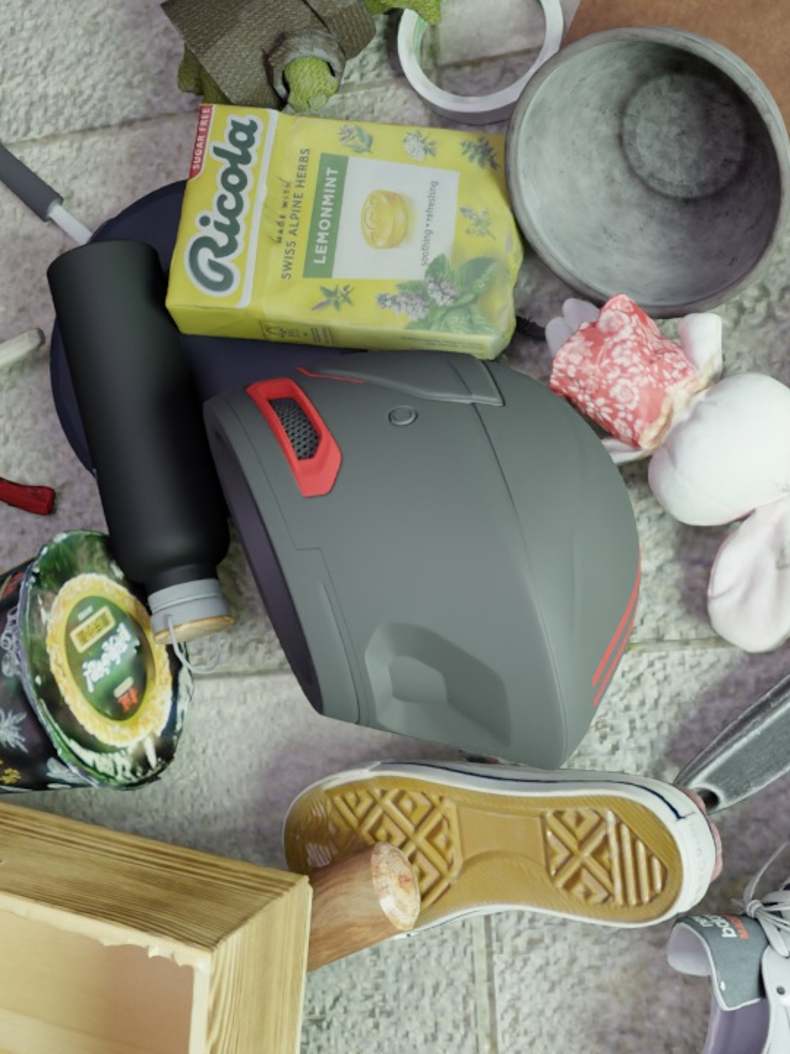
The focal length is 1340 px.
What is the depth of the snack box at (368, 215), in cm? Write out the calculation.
Opposite edges: (180, 215), (524, 254)
True size ~ 18.3 cm
Size in the image = sqrt((524 - 180)**2 + (254 - 215)**2) = 346 px
Depth = focal length * true size / size in the image = 1340 * 18.3 / 346 = 70.9 cm
